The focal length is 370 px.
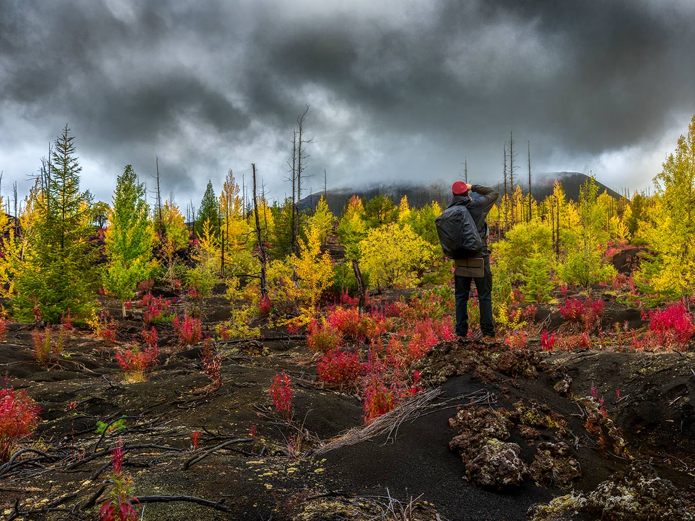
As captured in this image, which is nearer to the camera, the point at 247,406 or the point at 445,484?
the point at 445,484

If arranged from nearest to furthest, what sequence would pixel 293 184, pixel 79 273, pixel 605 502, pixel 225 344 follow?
pixel 605 502
pixel 225 344
pixel 79 273
pixel 293 184

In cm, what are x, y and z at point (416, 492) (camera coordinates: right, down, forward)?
(43, 146, 230)

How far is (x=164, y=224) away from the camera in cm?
3322

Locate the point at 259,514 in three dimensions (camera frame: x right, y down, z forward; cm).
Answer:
(-45, 129, 184)

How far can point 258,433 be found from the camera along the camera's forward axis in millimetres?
3580

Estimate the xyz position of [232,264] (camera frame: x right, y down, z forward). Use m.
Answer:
(-7.28, 0.24, 23.11)

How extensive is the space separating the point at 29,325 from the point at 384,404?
11.6 m

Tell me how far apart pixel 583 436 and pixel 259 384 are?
382 centimetres

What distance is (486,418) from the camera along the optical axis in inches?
116

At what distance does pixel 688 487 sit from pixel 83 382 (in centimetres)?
693

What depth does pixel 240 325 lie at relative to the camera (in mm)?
9508

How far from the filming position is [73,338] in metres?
9.62

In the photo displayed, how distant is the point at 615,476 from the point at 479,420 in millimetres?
908

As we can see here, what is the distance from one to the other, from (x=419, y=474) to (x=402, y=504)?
0.42 metres

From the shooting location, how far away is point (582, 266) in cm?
1384

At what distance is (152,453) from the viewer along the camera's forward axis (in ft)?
9.37

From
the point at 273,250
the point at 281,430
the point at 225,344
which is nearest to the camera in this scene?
the point at 281,430

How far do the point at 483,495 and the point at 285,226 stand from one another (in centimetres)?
2602

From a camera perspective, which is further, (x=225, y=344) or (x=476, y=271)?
(x=225, y=344)

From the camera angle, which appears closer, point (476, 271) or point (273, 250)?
point (476, 271)

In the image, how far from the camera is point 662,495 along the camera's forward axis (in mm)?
2004

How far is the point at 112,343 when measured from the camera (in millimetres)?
9250
